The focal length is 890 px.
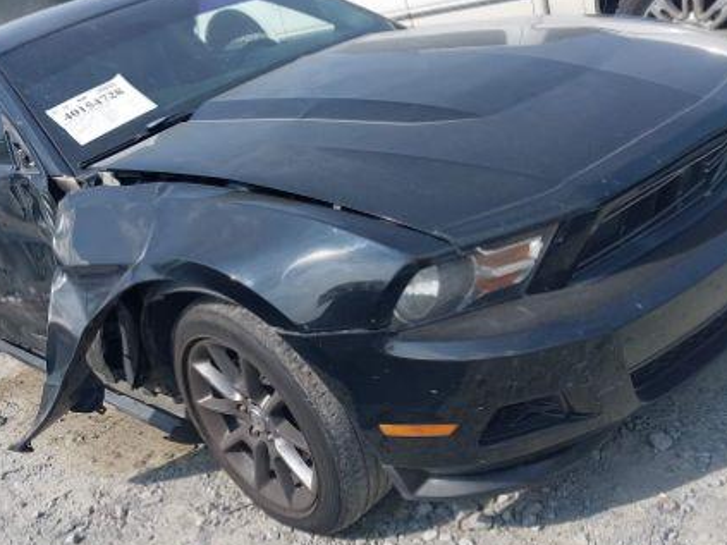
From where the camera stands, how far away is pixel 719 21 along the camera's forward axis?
4.57 m

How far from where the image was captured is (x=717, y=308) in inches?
89.4

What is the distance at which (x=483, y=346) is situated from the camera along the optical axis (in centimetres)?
197

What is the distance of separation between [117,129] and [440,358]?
1.47 m

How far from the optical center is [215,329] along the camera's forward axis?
90.3 inches

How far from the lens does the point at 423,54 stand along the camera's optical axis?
296cm

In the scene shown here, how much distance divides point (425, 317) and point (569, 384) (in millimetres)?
360

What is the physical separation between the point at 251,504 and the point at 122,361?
0.60 metres

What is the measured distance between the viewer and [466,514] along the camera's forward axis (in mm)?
2514

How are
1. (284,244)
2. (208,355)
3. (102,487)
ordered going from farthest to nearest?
1. (102,487)
2. (208,355)
3. (284,244)

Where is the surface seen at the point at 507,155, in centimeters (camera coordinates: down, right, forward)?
(-28, 35, 215)

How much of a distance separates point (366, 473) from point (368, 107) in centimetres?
102

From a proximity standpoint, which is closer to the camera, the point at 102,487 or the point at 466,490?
the point at 466,490

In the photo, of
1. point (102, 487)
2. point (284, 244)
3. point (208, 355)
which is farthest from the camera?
point (102, 487)

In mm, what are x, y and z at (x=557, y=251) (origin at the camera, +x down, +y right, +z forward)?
(-46, 434, 2020)

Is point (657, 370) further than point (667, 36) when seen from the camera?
No

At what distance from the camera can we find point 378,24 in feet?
12.4

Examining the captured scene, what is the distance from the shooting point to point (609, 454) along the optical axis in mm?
2588

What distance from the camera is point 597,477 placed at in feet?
8.26

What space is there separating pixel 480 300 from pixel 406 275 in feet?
0.60

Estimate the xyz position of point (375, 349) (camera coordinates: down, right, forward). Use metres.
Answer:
(0.17, 0.03, 2.02)

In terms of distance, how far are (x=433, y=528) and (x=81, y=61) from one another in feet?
6.54
